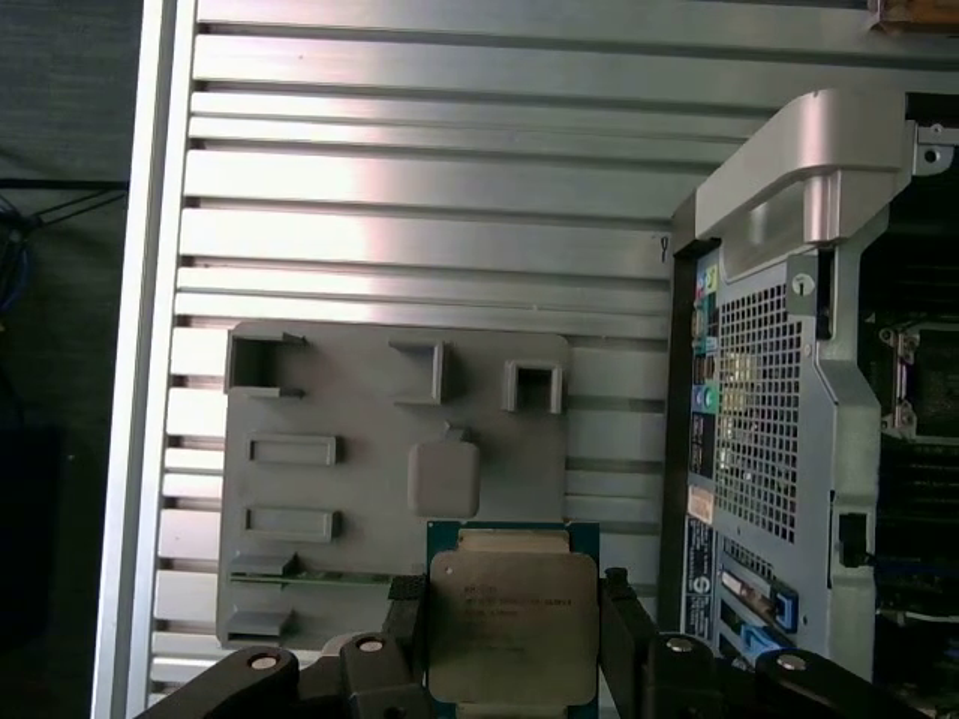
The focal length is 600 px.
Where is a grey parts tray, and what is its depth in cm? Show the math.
Pixel: (367, 430)
Endpoints: (225, 482), (562, 495)
Size in pixels = √((562 − 225)² + (495 − 482)²) = 337 px
Actual size ≈ 21.6 cm
Depth = focal length × actual size / size in pixels = 600 × 21.6 / 337 = 38.5 cm
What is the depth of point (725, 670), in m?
0.11
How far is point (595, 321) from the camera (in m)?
0.39
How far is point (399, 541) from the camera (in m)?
0.38
